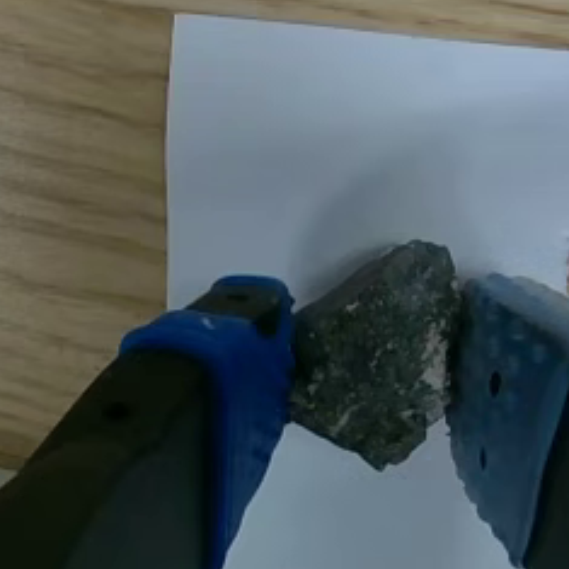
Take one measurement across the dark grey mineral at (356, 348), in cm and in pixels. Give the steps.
Physical size ≈ 2.1 cm
Opposite edges: (295, 340), (446, 361)
Size in the image = √((446 - 295)² + (361 - 340)²) = 152 px
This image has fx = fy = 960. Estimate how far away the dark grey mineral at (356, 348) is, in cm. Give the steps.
Distance from the camera = focal length · physical size / size in the image = 960 · 2.1 / 152 = 13.3 cm
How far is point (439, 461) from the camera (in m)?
0.130
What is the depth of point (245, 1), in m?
0.108
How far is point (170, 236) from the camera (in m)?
0.122
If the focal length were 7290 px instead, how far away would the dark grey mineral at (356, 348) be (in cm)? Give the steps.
Distance from the camera = focal length · physical size / size in the image = 7290 · 2.1 / 152 = 100.7 cm
